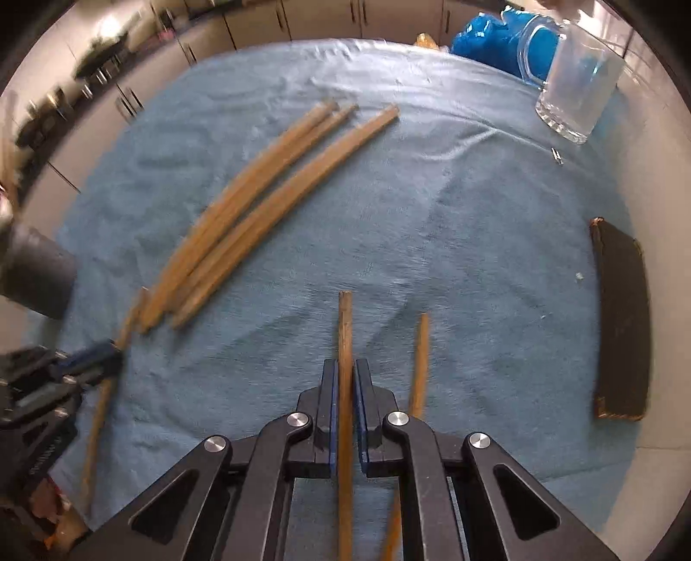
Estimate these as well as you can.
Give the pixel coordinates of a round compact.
Not in this picture.

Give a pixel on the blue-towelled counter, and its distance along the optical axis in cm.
(474, 242), 14.7 cm

